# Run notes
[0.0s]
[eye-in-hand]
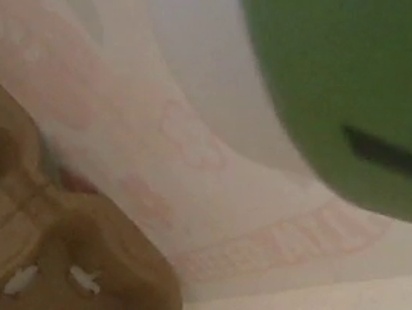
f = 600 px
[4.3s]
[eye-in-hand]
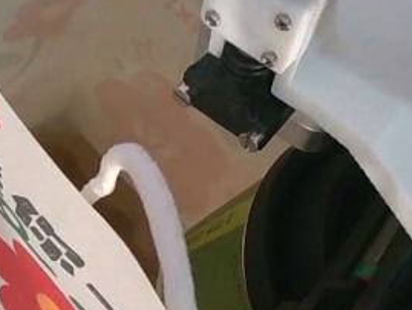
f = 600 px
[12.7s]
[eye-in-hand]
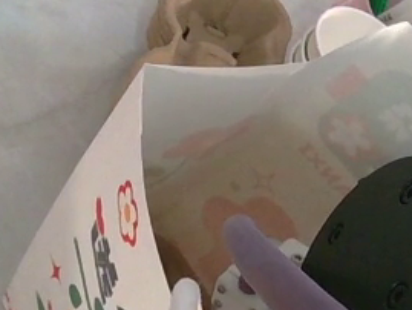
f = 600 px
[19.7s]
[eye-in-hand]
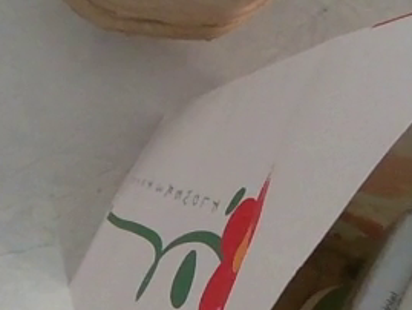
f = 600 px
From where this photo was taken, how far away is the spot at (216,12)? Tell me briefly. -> The camera is 10.4 inches from the spot at (216,12).
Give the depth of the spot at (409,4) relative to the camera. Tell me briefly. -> Somewhere near 15.2 inches.
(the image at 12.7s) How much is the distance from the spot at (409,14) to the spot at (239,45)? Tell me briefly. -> It comes to 5.5 inches.
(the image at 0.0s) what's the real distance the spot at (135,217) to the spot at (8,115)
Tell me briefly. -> 3.3 inches or so.
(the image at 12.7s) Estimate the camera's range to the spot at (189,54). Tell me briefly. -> About 17.5 inches from the camera.
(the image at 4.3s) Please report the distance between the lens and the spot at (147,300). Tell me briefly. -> Looks like 6.0 inches.
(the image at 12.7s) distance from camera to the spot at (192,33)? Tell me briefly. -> It's about 20.1 inches away.
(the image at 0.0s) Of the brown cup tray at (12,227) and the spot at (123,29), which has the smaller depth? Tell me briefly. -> the spot at (123,29)
